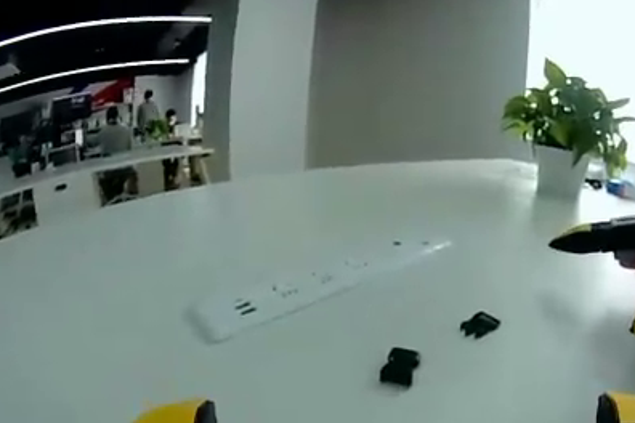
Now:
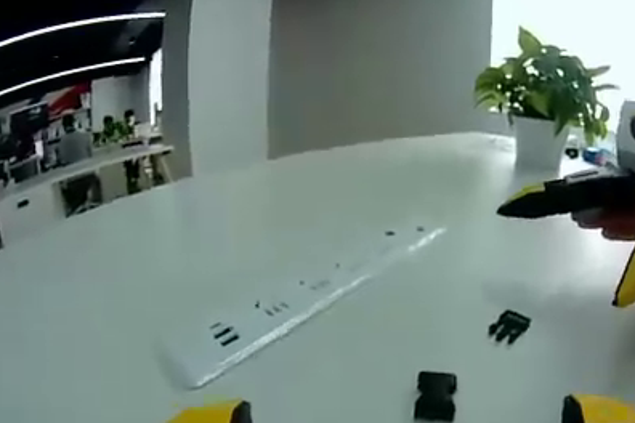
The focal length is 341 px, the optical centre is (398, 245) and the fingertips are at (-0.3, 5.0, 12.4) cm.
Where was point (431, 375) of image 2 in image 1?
[403, 351]
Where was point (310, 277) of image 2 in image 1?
[321, 271]
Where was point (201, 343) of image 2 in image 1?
[224, 311]
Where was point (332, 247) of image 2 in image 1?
[344, 249]
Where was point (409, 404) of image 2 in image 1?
[377, 372]
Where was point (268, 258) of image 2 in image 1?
[288, 254]
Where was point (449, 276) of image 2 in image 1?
[446, 282]
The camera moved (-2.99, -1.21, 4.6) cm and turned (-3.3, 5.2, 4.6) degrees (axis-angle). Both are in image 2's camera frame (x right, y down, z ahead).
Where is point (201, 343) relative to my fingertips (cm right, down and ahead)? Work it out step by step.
In image 1: (224, 311)
Lens distortion: too large to triangulate
Estimated depth: about 18.8 cm
Right of the camera: about -12.8 cm
Down from the camera: about 6.4 cm
From the fingertips = (right, down, depth) - fingertips = (-12.8, 6.4, 18.8) - (-0.3, 5.0, 12.4) = (-12.5, 1.4, 6.4) cm
Is that point where the fingertips would close? no
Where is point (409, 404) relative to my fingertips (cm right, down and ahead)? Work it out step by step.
In image 1: (377, 372)
Lens distortion: too large to triangulate
Estimated depth: about 15.9 cm
Right of the camera: about 0.5 cm
Down from the camera: about 8.0 cm
From the fingertips = (right, down, depth) - fingertips = (0.5, 8.0, 15.9) - (-0.3, 5.0, 12.4) = (0.8, 3.0, 3.5) cm
Is that point where the fingertips would close? no
